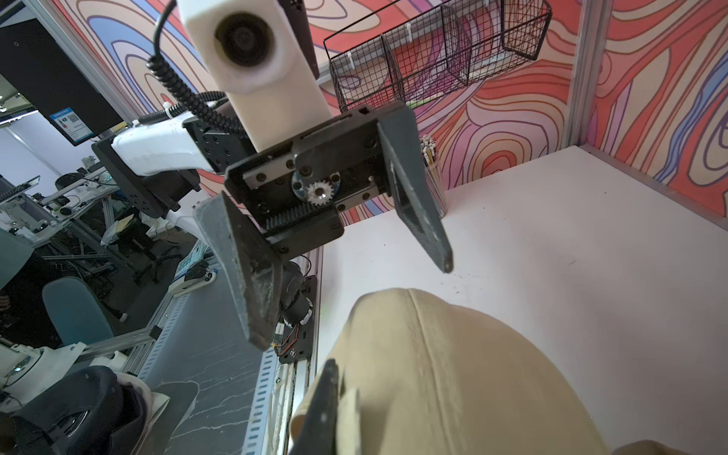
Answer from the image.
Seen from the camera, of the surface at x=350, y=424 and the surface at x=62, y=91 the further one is the surface at x=62, y=91.
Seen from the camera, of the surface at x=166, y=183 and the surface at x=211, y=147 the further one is the surface at x=166, y=183.
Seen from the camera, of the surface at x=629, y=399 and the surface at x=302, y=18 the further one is the surface at x=629, y=399.
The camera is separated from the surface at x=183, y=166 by 0.33 meters.
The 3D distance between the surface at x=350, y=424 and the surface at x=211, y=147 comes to 0.29 meters.
